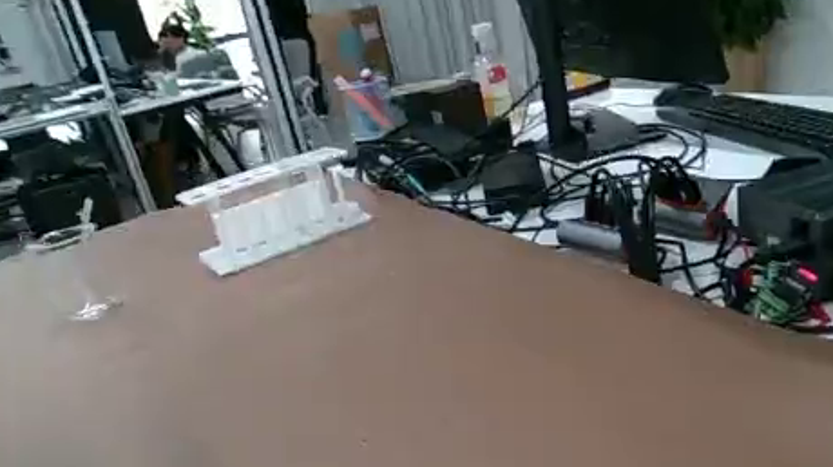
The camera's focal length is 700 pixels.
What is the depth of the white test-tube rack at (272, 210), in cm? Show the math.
Physical size ≈ 12.3 cm
Edges: (258, 166), (290, 253)
Size in the image = √((290 − 258)² + (253 − 166)²) = 93 px
Depth = focal length × physical size / size in the image = 700 × 12.3 / 93 = 92.6 cm
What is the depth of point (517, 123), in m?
1.330
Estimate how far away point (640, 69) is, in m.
1.052
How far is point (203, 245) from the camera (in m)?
1.013
